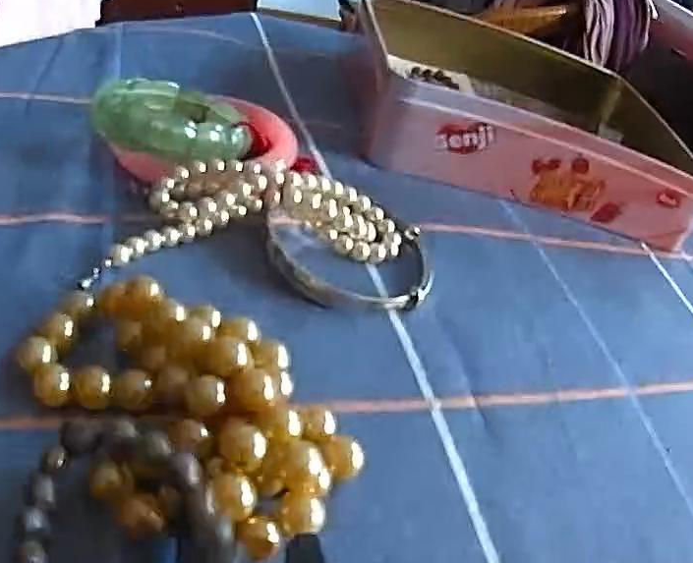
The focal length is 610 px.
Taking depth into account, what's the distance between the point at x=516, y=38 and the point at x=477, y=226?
7.6 in.
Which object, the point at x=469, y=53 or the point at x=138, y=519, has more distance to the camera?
The point at x=469, y=53.
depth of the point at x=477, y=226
10.2 in.
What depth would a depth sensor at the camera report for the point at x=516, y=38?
14.8 in.
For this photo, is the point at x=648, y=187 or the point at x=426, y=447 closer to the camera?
The point at x=426, y=447.
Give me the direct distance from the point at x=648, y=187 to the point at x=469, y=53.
6.3 in.
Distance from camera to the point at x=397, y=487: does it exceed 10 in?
No.
